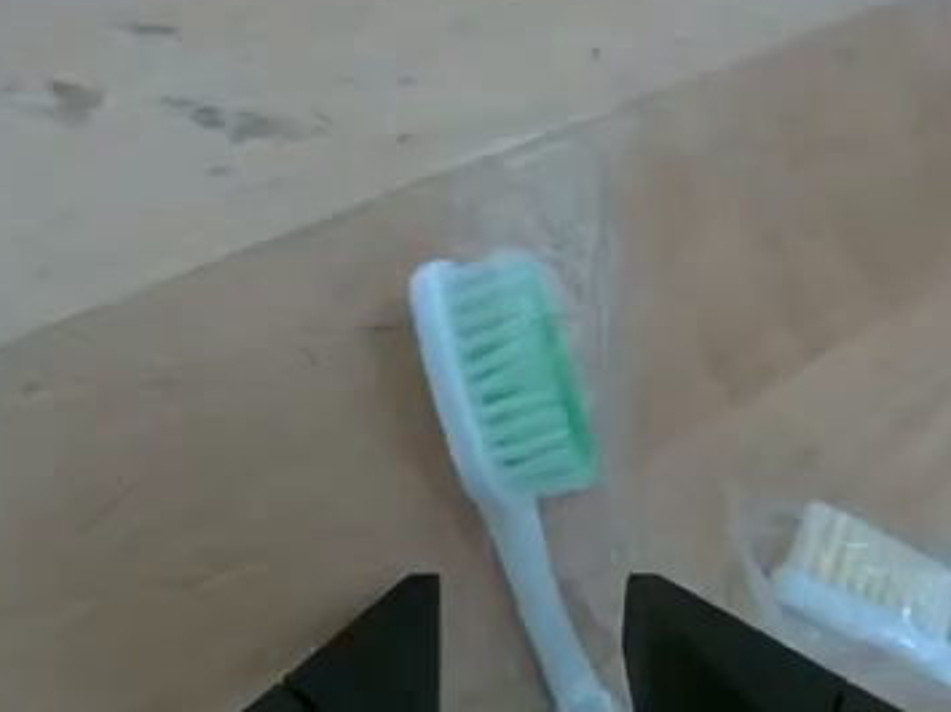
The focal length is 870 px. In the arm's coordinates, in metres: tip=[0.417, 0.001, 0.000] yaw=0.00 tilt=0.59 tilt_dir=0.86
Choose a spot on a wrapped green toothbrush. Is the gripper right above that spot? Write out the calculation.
Wrapped green toothbrush: at (507, 405)
Going straight down, the gripper lands at: (522, 603)
Error right in the image ≈ -0.007 m
Error up in the image ≈ 0.024 m
Image right, in the arm's axes = (cos(yaw), sin(yaw)) = (cos(0.00), sin(0.00)) = (1.000, 0.000)
Image up, in the arm's axes = (-sin(yaw), cos(yaw)) = (0.000, 1.000)
Move = error right × image right + error up × image up = -0.007 × (1.000, 0.000) + 0.024 × (0.000, 1.000) = (-0.007, 0.024) m
Goal = tip + move = (0.417, 0.001) + (-0.007, 0.024) = (0.410, 0.025) m
Length of the move = √((-0.007)² + 0.024²) = 0.025 m
Lined up (within 0.02 m)? 0.025 ≥ 0.02, so no
